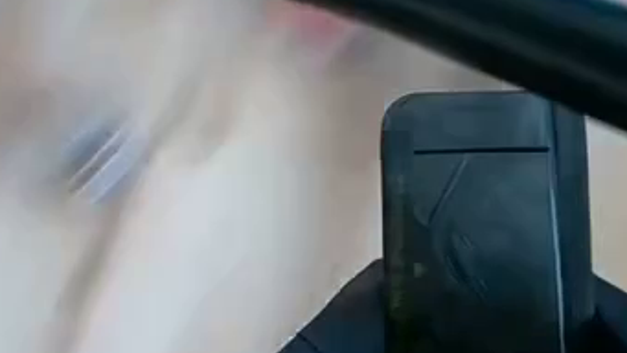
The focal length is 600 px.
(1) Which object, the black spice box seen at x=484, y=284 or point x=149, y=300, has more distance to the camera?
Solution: It would be point x=149, y=300.
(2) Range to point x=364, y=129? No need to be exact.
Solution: Close to 30 centimetres.
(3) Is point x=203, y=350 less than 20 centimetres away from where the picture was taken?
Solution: No.
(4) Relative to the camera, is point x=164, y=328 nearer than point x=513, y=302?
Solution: No.
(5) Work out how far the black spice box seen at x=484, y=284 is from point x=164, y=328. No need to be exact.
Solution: Estimated: 22 centimetres.
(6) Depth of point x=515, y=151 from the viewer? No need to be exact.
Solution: Maybe 8 centimetres.
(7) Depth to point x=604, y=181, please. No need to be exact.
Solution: Close to 29 centimetres.
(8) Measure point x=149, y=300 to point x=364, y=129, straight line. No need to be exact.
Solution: Looks like 12 centimetres.
